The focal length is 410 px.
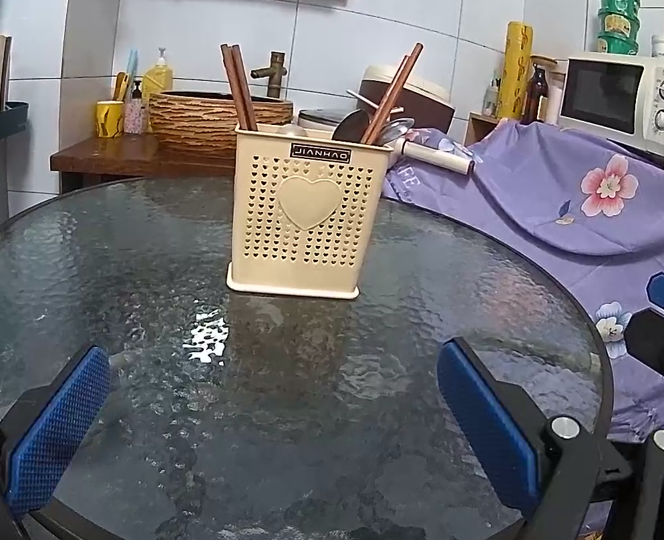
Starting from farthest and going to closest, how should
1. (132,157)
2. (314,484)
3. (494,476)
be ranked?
(132,157) > (314,484) > (494,476)

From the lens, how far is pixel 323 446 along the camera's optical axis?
0.243 meters

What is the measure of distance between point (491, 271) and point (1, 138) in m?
0.962

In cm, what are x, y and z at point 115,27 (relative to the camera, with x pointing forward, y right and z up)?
(101.7, -68.3, 77.6)

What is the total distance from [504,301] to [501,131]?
36.14 inches

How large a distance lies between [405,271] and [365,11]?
3.587 feet

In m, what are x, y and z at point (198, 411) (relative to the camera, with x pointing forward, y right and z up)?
(0.248, -0.084, -0.094)

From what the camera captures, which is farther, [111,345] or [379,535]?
[111,345]

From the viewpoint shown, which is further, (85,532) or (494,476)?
(85,532)

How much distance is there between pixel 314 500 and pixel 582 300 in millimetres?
753

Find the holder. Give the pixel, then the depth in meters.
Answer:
(309,211), 0.372 meters

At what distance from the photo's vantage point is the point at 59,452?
73 millimetres

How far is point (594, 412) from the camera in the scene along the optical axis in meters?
0.297

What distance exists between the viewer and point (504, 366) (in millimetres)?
351

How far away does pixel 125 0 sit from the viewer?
996 millimetres

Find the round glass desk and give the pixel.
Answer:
(74, 283)

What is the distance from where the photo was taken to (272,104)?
0.917m

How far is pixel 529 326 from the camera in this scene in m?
0.428

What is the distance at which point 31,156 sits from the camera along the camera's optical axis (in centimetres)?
80.5
